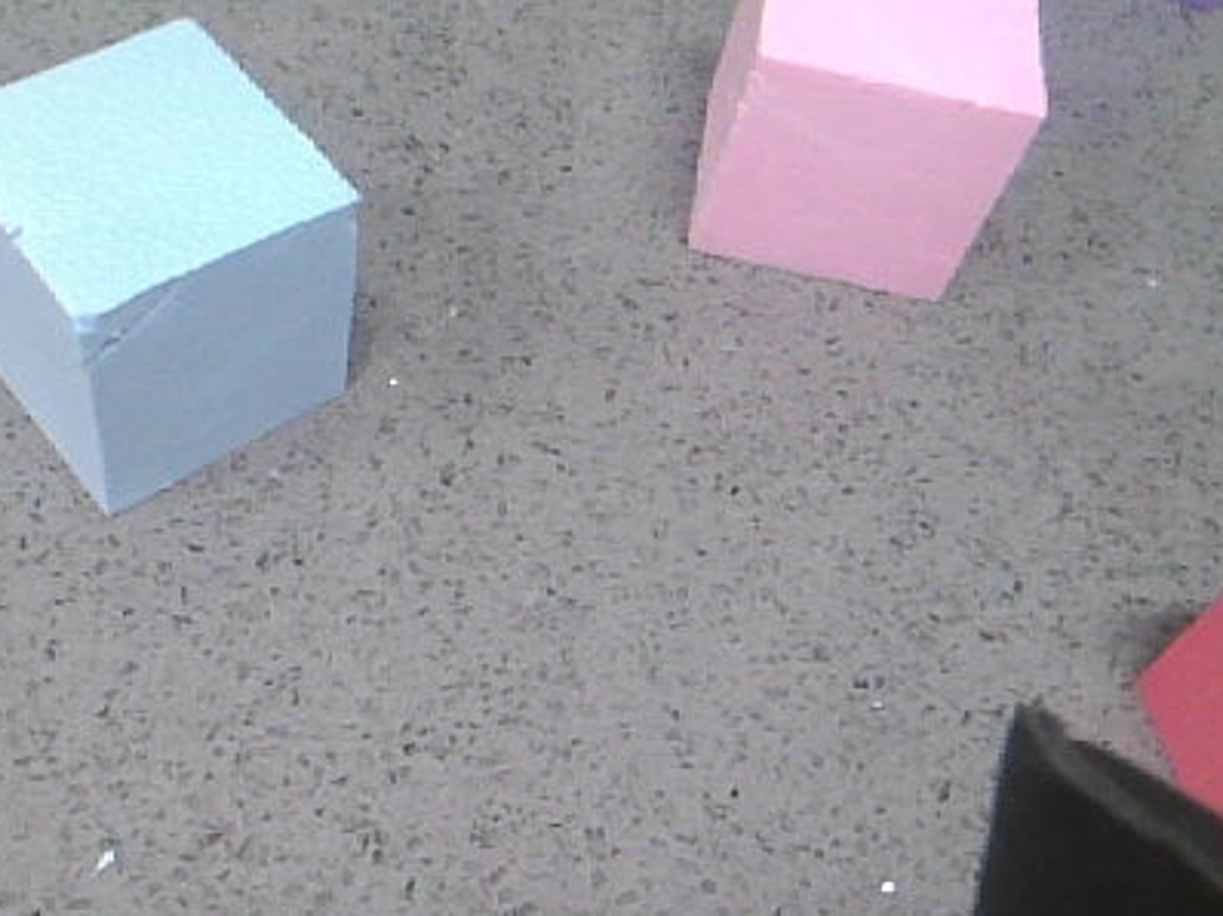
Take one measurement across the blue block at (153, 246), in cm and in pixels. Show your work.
True span: about 8.1 cm
Opposite edges: (58, 69), (255, 434)
Span in pixels = sqrt((255 - 58)^2 + (434 - 69)^2) = 415 px
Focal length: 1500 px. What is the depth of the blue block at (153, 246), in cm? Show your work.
Distance from the camera = focal length * true span / span in pixels = 1500 * 8.1 / 415 = 29.3 cm
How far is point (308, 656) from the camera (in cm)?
29.3
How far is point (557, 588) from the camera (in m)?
0.31
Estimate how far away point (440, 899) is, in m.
0.27
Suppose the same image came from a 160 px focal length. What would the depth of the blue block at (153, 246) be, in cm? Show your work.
Distance from the camera = focal length * true span / span in pixels = 160 * 8.1 / 415 = 3.1 cm
